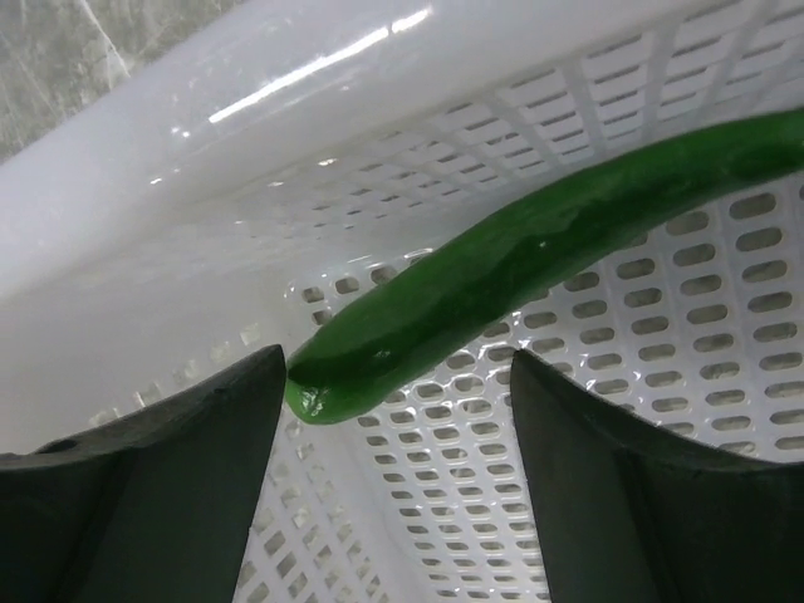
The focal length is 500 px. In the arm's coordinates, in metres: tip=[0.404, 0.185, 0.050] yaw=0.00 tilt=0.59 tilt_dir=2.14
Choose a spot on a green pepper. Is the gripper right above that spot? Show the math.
Green pepper: at (408, 323)
Where the gripper would land: (393, 360)
Gap right in the image ≈ 0.009 m
Gap up in the image ≈ 0.018 m
Image right, in the arm's axes = (cos(yaw), sin(yaw)) = (cos(0.00), sin(0.00)) = (1.000, 0.000)
Image up, in the arm's axes = (-sin(yaw), cos(yaw)) = (0.000, 1.000)
Move = gap right × image right + gap up × image up = 0.009 × (1.000, 0.000) + 0.018 × (0.000, 1.000) = (0.009, 0.018) m
Goal = tip + move = (0.404, 0.185) + (0.009, 0.018) = (0.413, 0.203) m
Length of the move = √(0.009² + 0.018²) = 0.02012 m
Lined up (within 0.02 m)? 0.02012 ≥ 0.02, so no
